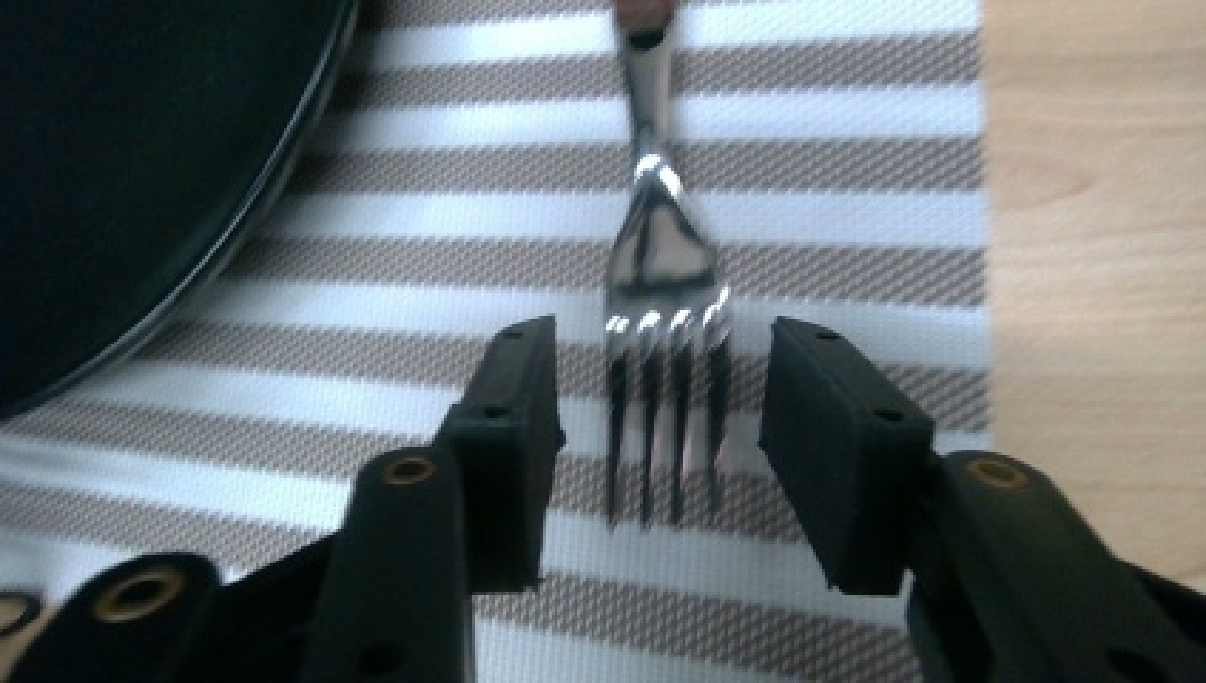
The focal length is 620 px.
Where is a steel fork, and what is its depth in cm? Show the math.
Position in the image: (666, 325)
Edges: (607, 276), (718, 276)
Size in pixels = 718 - 607 = 111 px
Real size: about 2.2 cm
Distance = focal length * real size / size in pixels = 620 * 2.2 / 111 = 12.3 cm
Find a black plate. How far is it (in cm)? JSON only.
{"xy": [166, 92], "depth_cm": 16.2}
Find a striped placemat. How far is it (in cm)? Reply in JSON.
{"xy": [436, 234], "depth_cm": 14.3}
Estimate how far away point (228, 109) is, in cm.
15.4
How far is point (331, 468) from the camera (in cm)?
13.8
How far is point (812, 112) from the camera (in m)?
0.126
